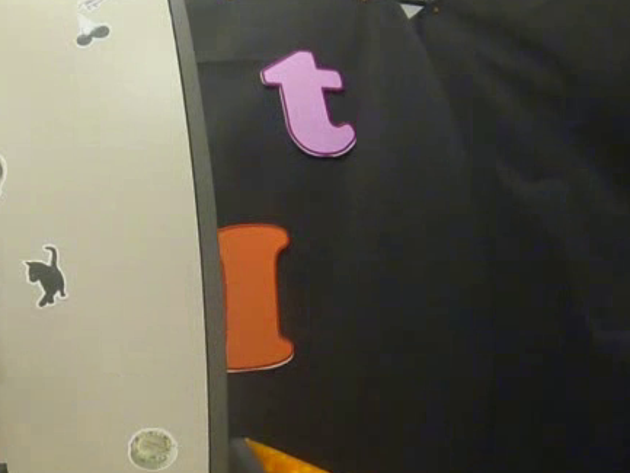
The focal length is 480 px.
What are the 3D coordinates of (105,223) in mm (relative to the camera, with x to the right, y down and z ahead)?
(-180, -14, 371)

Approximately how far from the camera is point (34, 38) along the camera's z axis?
0.378 m

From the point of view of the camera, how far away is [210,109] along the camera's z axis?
91.4 cm

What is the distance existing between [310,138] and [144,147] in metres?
0.625

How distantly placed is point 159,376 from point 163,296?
0.263 feet

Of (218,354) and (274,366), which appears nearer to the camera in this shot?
(218,354)

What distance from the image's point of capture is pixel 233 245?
87.7 centimetres

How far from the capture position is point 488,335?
41.86 inches

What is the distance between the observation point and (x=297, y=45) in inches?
40.39

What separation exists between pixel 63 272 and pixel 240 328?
54.6 cm

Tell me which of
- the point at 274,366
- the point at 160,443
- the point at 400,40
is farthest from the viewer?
the point at 400,40

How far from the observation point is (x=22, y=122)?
1.183ft

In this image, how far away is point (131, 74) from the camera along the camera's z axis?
0.402 m

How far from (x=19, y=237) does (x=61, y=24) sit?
267mm

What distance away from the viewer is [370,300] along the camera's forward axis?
97.9 cm

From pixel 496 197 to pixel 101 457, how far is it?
3.293ft

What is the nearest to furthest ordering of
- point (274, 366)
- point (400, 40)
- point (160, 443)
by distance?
point (160, 443)
point (274, 366)
point (400, 40)

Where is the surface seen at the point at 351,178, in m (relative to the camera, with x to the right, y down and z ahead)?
(0.084, -0.138, 1.003)

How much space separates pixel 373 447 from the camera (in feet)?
3.122

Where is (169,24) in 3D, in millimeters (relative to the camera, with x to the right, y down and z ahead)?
(-128, -253, 424)

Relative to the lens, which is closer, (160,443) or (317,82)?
(160,443)

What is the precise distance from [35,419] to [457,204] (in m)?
0.994

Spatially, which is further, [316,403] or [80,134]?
[316,403]
